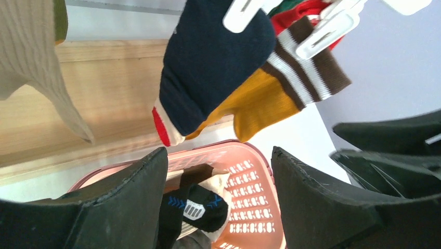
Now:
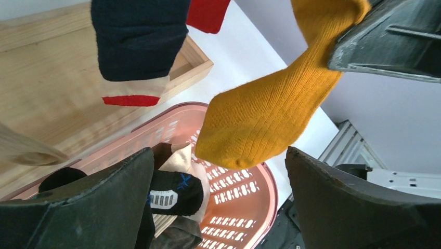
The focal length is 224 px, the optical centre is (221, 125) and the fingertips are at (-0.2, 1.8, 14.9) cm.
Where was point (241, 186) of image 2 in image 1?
[258, 223]
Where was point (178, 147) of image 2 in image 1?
[218, 172]
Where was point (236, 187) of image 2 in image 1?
[253, 223]
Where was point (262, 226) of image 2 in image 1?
out of view
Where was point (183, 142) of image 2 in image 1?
[222, 169]
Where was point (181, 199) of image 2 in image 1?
[206, 216]
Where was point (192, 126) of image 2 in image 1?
[235, 159]
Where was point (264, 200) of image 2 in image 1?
[275, 242]
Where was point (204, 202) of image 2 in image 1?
[224, 225]
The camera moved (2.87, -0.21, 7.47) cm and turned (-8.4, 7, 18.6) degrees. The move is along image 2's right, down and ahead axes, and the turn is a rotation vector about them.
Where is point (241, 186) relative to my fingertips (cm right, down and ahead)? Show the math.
Same point in image 1: (258, 223)
Lens distortion: small
Corrected for the turn = (258, 223) rotated by (8.4, -7, -18.6) degrees = (252, 174)
Parallax in y = 174 - 186 = -12 px
Pixels from centre = 174 - 125 = 49 px
Depth = (focal length × move down - pixels from centre × move ahead) / parallax = (224 × (-0.21) - 49 × 7.47) / (-12) = (-47.04 - 366.03) / (-12) = -413.07 / (-12) = 34.4 cm
Right of the camera = (x - centre x) × depth / focal length = (241 - 221) × 34.4 / 224 = 3.1 cm
Down from the camera = (y - centre y) × depth / focal length = (186 - 125) × 34.4 / 224 = 9.4 cm
From the fingertips = (right, down, depth) - fingertips = (3.1, 9.4, 34.4) - (-0.2, 1.8, 14.9) = (3.3, 7.6, 19.5) cm
Is that point where the fingertips would close? no
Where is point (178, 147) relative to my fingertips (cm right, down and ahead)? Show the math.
Same point in image 1: (218, 172)
Lens distortion: small
Corrected for the turn = (218, 172) rotated by (8.4, -7, -18.6) degrees = (201, 142)
Parallax in x = 201 - 178 = 23 px
Pixels from centre = 201 - 221 = -20 px
Depth = (focal length × move right - pixels from centre × move ahead) / parallax = (224 × 2.87 - (-20) × 7.47) / 23 = (642.88 - (-149.4)) / 23 = 792.28 / 23 = 34.4 cm
Right of the camera = (x - centre x) × depth / focal length = (178 - 221) × 34.4 / 224 = -6.6 cm
Down from the camera = (y - centre y) × depth / focal length = (147 - 125) × 34.4 / 224 = 3.4 cm
From the fingertips = (right, down, depth) - fingertips = (-6.6, 3.4, 34.4) - (-0.2, 1.8, 14.9) = (-6.4, 1.6, 19.5) cm
Is that point where the fingertips would close? no
